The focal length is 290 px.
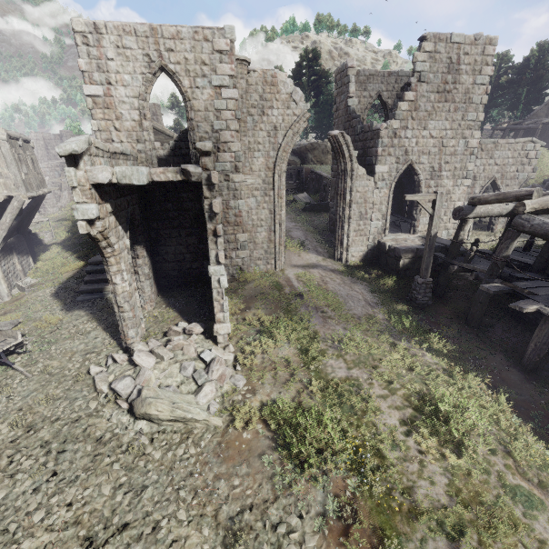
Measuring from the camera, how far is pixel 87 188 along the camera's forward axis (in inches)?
295

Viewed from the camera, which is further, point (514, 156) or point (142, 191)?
point (514, 156)

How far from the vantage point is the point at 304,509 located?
589 centimetres

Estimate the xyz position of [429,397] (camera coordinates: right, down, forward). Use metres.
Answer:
(4.32, 3.43, 8.13)

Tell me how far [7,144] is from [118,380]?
13386mm

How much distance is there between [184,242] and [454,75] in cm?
1579

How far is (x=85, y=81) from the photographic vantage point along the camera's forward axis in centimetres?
1135

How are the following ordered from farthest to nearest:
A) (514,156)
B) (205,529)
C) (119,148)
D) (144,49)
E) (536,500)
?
(514,156)
(144,49)
(119,148)
(536,500)
(205,529)

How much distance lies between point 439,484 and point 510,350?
253 inches

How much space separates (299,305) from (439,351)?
5.39 meters

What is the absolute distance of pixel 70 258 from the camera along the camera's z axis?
67.2 feet

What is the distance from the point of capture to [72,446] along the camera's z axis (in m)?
7.19

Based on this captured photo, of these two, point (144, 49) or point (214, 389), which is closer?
point (214, 389)

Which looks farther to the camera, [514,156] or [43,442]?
[514,156]

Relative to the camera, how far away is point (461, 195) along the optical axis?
55.6ft

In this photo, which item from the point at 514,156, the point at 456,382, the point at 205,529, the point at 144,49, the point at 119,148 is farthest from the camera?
the point at 514,156

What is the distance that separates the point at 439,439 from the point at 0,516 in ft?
31.9

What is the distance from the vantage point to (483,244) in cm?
1846

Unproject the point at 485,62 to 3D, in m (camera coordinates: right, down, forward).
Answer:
(10.64, -10.68, 14.71)

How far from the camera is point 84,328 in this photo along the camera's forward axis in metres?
11.9

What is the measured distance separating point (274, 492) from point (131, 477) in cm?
322

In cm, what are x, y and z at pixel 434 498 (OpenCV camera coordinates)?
(323, 454, 591)

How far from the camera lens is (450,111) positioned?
15.2m
